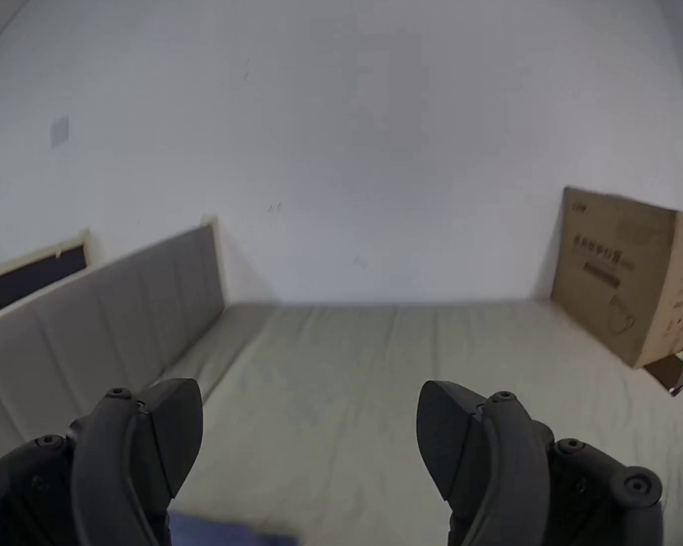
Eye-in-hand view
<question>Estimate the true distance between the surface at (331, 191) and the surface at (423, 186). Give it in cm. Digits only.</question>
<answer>35.0</answer>
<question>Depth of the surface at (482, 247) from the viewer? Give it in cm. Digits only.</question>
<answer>107.2</answer>
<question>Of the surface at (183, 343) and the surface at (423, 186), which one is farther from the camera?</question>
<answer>surface at (423, 186)</answer>
